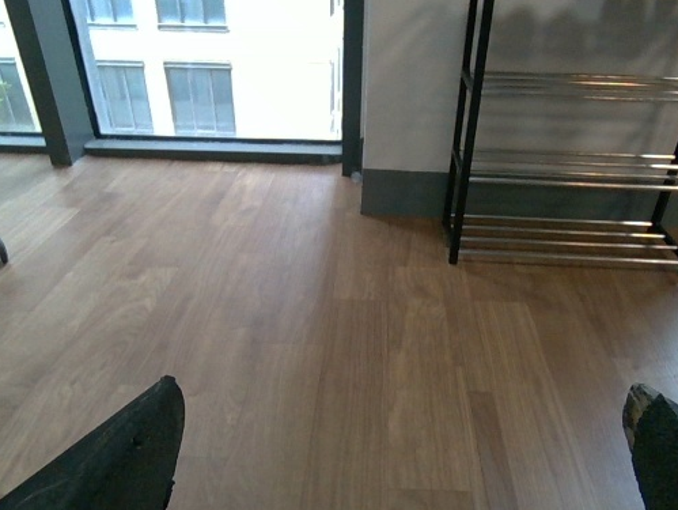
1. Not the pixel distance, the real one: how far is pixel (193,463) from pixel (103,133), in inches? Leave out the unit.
61.2
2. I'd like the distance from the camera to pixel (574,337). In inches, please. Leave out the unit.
34.9
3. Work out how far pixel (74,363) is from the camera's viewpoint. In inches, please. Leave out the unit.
33.6
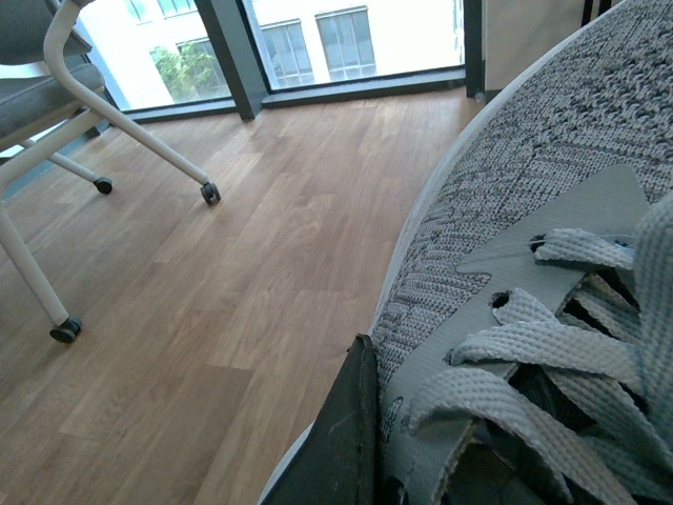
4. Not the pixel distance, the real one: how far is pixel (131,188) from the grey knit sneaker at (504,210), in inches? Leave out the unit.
64.4
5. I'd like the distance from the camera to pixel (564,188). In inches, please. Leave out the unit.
3.5
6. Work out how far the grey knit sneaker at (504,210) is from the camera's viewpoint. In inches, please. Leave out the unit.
3.7
